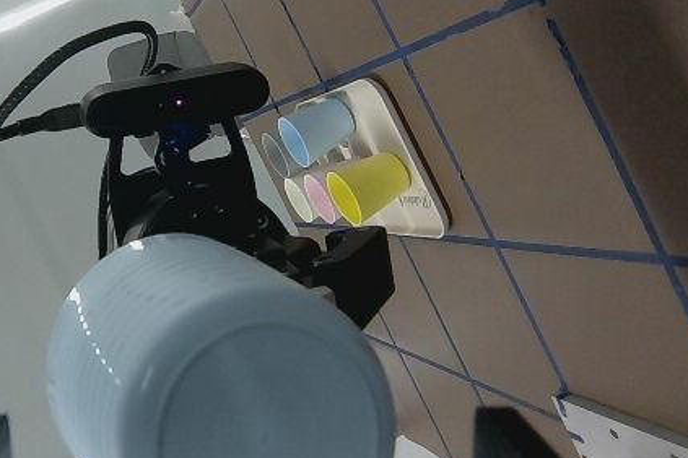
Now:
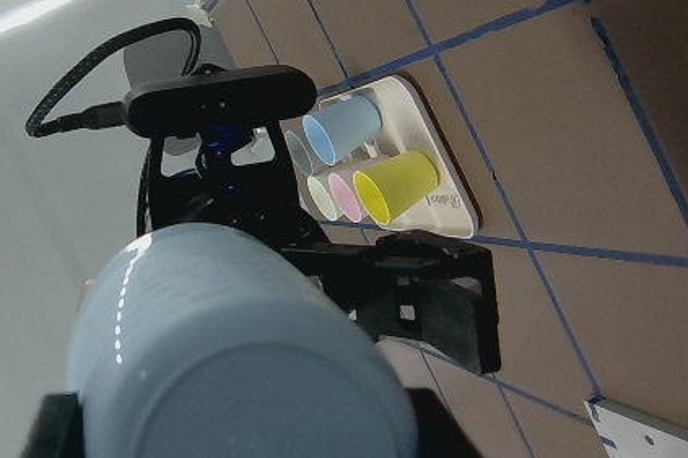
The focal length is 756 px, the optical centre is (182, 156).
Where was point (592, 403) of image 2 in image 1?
[560, 399]
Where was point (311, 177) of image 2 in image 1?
[287, 180]
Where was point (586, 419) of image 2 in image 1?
[554, 415]
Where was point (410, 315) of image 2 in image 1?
moved
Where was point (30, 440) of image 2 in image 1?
on the gripper
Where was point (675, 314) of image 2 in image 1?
[634, 308]
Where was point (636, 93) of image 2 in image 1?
[591, 92]
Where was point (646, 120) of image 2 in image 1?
[601, 119]
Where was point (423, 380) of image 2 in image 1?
[401, 381]
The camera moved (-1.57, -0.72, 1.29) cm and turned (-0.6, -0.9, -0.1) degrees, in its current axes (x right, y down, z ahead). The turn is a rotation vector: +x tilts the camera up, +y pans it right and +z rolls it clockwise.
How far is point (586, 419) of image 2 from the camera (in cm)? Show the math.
Match in image 1: (554, 415)
Lens distortion: small
With the camera's turn undone = (554, 415) rotated by (0.6, 0.9, 0.1) degrees = (567, 409)
Shift in x = 567 - 586 = -19 px
Pixels from centre = 567 - 182 = 385 px
Depth = (focal length * move right - pixels from centre * move ahead) / shift = (756 * (-1.57) - 385 * 1.29) / (-19) = (-1186.92 - 496.65) / (-19) = -1683.57 / (-19) = 88.6 cm
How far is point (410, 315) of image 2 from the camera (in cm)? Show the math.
Match in image 1: it moved, so can't triangulate
Estimated depth ~ 26.9 cm
